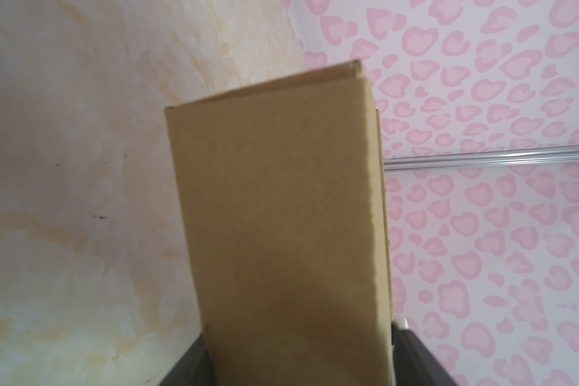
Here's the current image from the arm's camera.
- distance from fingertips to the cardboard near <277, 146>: 6.4cm.
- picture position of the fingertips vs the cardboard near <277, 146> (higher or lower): Lower.
